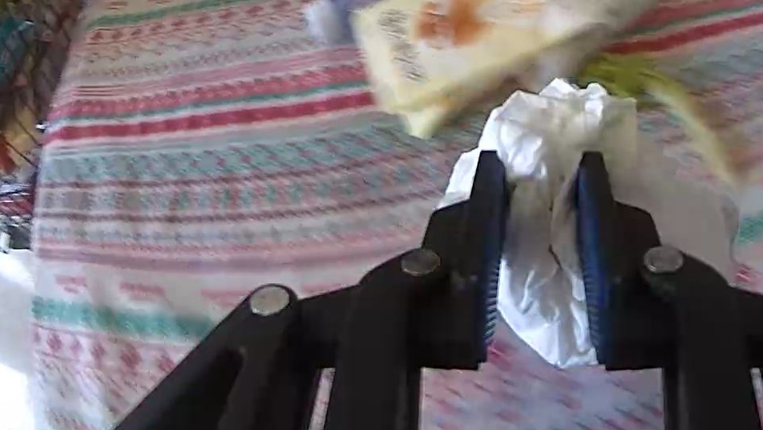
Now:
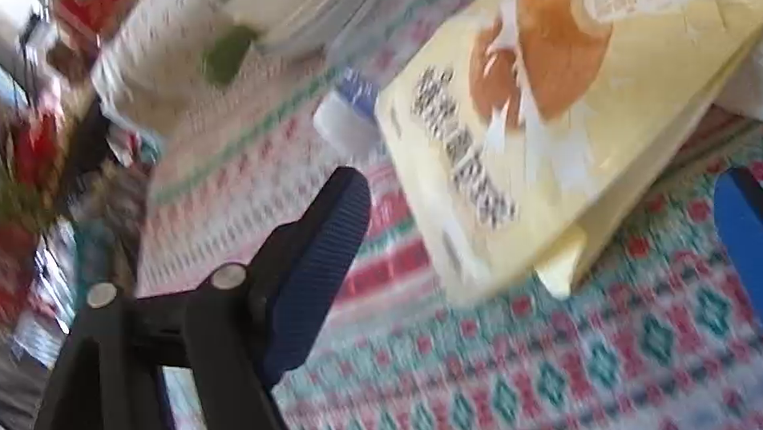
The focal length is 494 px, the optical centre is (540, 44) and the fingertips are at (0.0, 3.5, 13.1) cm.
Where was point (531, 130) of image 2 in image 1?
[445, 51]
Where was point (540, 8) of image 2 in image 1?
[461, 4]
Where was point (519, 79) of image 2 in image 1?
[441, 29]
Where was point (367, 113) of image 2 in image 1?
[342, 18]
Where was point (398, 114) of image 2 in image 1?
[369, 24]
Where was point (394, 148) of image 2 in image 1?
[363, 39]
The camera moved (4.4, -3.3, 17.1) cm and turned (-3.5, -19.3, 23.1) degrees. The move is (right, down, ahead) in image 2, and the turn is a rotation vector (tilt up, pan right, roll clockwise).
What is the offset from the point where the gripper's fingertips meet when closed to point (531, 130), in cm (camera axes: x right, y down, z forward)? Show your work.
Same point in image 1: (445, 51)
Lens distortion: small
Without the rotation = (445, 51) rotated by (3.5, 19.3, -23.1) degrees = (613, 25)
Parallax in y = 25 - 130 = -105 px
Pixels from centre = 25 - 44 = -19 px
Depth = (focal length × move down - pixels from centre × move ahead) / parallax = (494 × (-3.3) - (-19) × 17.1) / (-105) = (-1630.2 - (-324.9)) / (-105) = -1305.3 / (-105) = 12.4 cm
Right of the camera = (x - centre x) × depth / focal length = (531 - 540) × 12.4 / 494 = -0.2 cm
Down from the camera = (y - centre y) × depth / focal length = (130 - 44) × 12.4 / 494 = 2.2 cm
From the fingertips = (right, down, depth) - fingertips = (-0.2, 2.2, 12.4) - (0.0, 3.5, 13.1) = (-0.2, -1.3, -0.7) cm
Is that point where the fingertips would close? maybe
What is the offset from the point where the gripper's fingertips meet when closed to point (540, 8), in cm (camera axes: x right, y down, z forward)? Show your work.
Same point in image 1: (461, 4)
Lens distortion: small
Without the rotation = (461, 4) rotated by (3.5, 19.3, -23.1) degrees = (609, -25)
Parallax in x = 609 - 540 = 69 px
Pixels from centre = 609 - 540 = 69 px
Depth = (focal length × move right - pixels from centre × move ahead) / parallax = (494 × 4.4 - 69 × 17.1) / 69 = (2173.6 - 1179.9) / 69 = 993.7 / 69 = 14.4 cm
Right of the camera = (x - centre x) × depth / focal length = (540 - 540) × 14.4 / 494 = 0.0 cm
Down from the camera = (y - centre y) × depth / focal length = (8 - 44) × 14.4 / 494 = -1.0 cm
From the fingertips = (right, down, depth) - fingertips = (0.0, -1.0, 14.4) - (0.0, 3.5, 13.1) = (0.0, -4.5, 1.3) cm
Is that point where the fingertips would close? no
